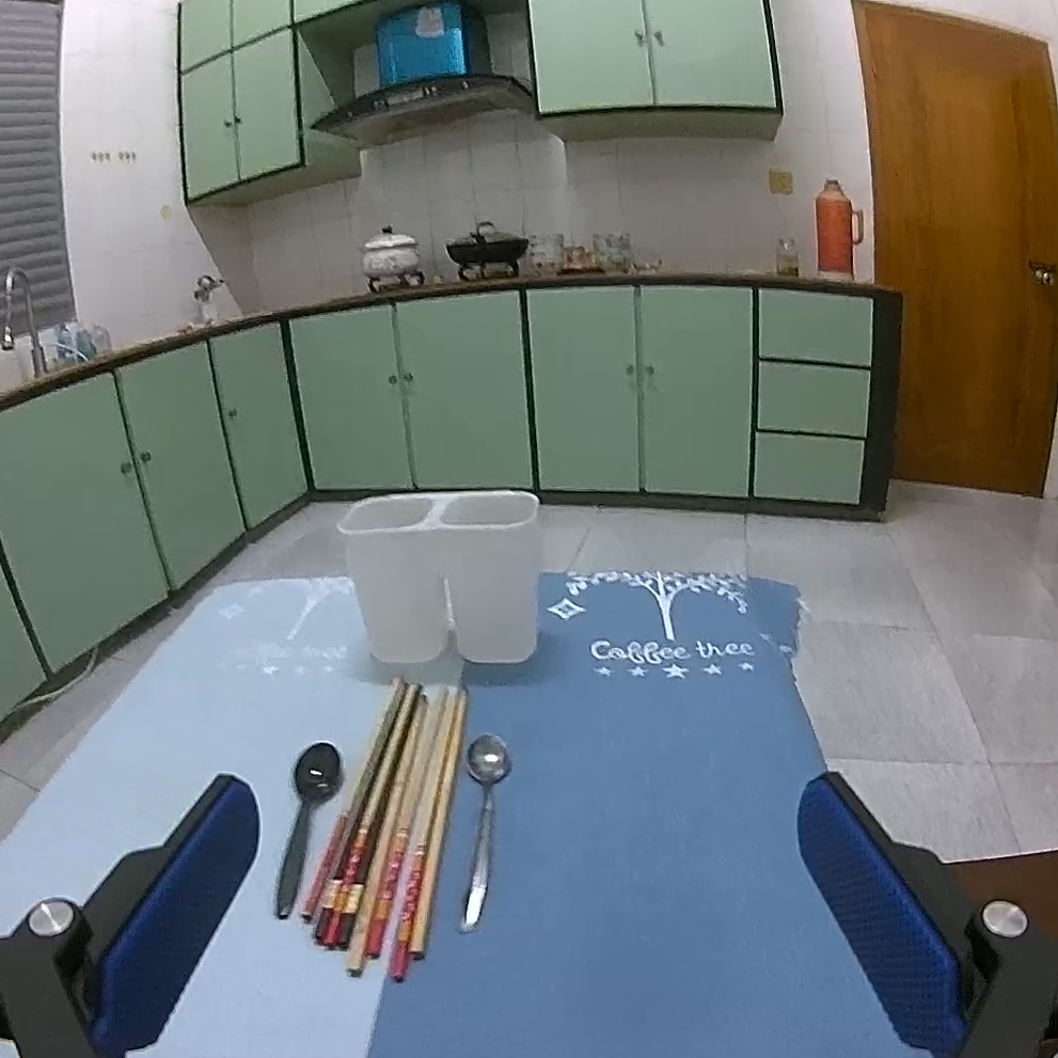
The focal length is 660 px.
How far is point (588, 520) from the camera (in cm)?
211.4
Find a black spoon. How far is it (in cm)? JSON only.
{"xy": [316, 776], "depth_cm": 40.4}
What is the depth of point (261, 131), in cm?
190.3
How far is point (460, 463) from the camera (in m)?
2.30
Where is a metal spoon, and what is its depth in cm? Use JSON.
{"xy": [488, 757], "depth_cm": 42.2}
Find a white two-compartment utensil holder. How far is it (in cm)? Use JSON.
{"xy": [435, 564], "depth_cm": 49.3}
